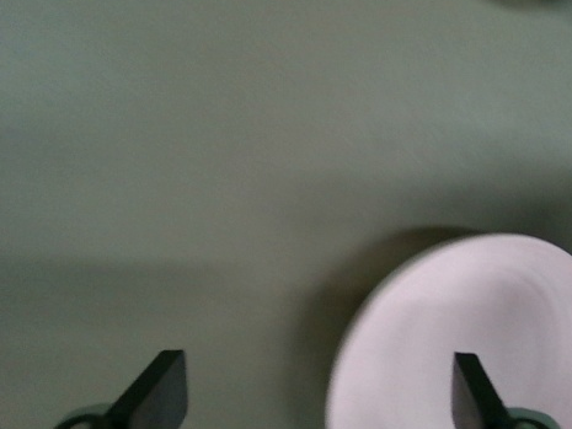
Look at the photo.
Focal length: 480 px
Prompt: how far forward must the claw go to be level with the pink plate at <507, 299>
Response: 14 centimetres

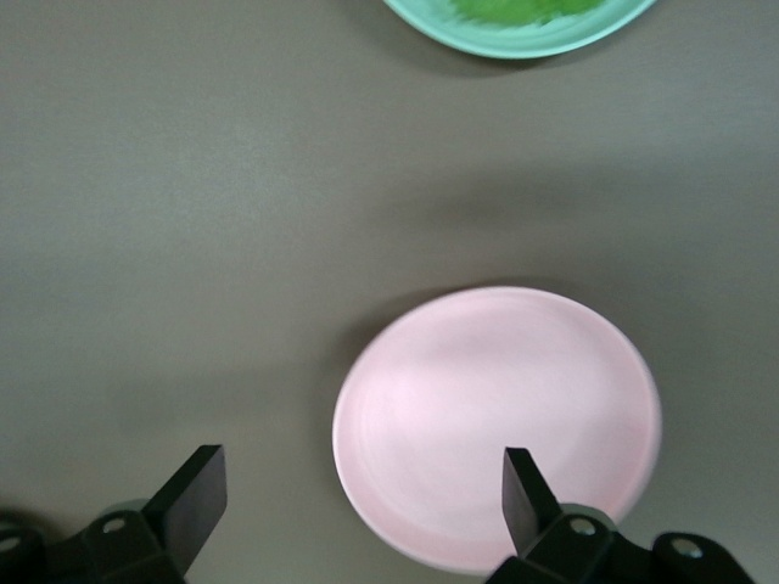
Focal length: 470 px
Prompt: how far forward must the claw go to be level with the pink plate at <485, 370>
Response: 14 centimetres

